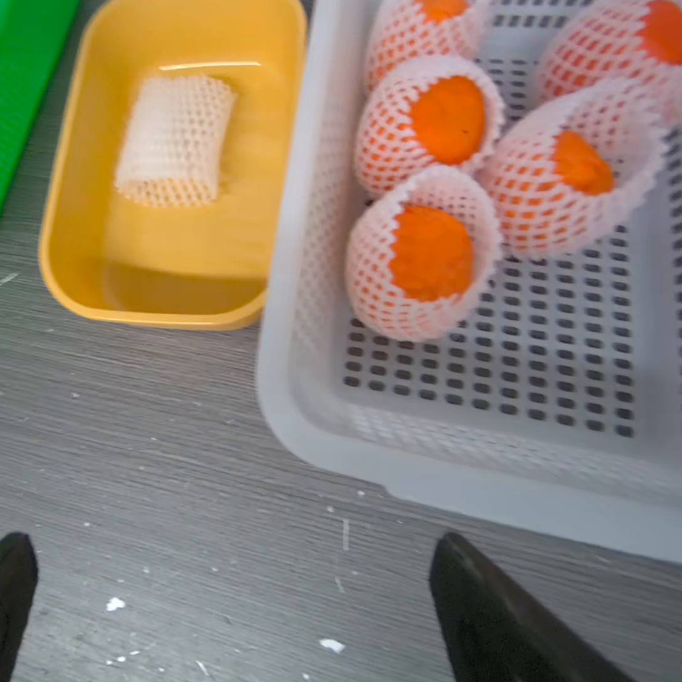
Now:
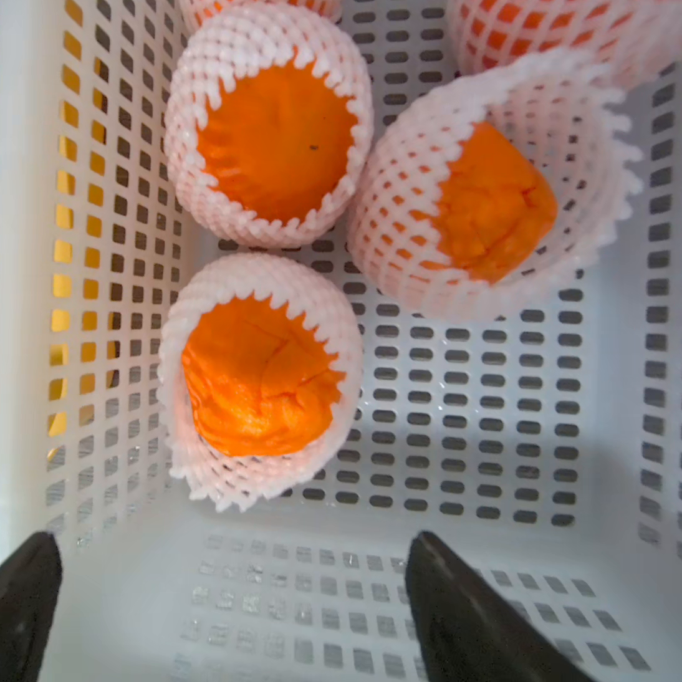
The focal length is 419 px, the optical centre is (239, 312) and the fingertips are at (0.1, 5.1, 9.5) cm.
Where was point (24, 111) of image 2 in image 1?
[323, 82]
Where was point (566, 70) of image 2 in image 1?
[623, 89]
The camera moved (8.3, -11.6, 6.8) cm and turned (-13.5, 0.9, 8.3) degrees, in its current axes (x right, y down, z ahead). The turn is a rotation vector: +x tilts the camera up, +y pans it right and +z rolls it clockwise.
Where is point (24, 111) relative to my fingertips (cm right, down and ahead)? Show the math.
In image 1: (323, 82)
Lens distortion: small
With the camera's turn undone = (323, 82) rotated by (13.5, -0.9, -8.3) degrees = (283, -80)
Parallax in x = 283 - 24 = 259 px
Pixels from centre = 283 - 239 = 44 px
Depth = (focal length × move right - pixels from centre × move ahead) / parallax = (419 × 8.3 - 44 × 6.8) / 259 = (3477.7 - 299.2) / 259 = 3178.5 / 259 = 12.3 cm
Right of the camera ≈ -6.3 cm
Down from the camera ≈ -5.5 cm
From the fingertips = (right, down, depth) - fingertips = (-6.3, -5.5, 12.3) - (0.1, 5.1, 9.5) = (-6.4, -10.6, 2.8) cm
Between the fingers? no
